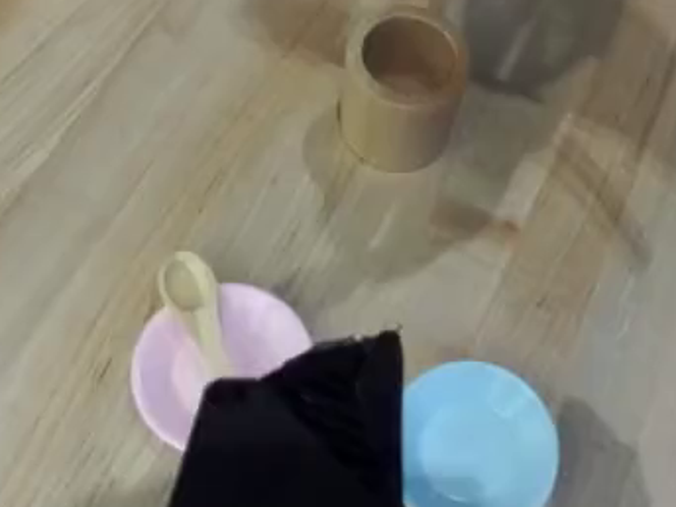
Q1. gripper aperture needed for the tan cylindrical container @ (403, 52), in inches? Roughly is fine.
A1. around 2 inches

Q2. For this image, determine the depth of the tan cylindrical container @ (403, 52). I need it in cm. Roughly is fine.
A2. around 35 centimeters

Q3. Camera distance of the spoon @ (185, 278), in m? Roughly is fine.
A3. around 0.32 meters

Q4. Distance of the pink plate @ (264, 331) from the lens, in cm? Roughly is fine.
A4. around 33 centimeters

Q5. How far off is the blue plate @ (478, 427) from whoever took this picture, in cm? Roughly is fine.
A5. around 33 centimeters

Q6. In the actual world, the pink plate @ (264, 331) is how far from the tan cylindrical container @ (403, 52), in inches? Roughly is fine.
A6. around 6 inches

